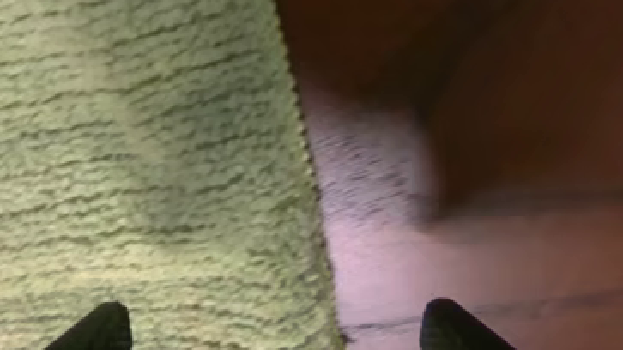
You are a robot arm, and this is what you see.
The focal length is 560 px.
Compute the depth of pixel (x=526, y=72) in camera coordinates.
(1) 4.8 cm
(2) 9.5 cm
2
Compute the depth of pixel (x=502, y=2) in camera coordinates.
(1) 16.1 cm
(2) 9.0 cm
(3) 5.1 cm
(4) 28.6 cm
2
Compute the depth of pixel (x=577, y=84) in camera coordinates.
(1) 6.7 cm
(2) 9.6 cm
2
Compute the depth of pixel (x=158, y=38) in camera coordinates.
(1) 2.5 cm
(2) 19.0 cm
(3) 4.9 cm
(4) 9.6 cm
4
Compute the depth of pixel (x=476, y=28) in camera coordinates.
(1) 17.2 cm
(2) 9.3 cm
2
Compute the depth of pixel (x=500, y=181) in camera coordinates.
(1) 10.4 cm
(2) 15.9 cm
1
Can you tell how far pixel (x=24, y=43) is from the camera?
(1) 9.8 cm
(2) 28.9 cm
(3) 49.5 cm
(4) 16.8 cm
1
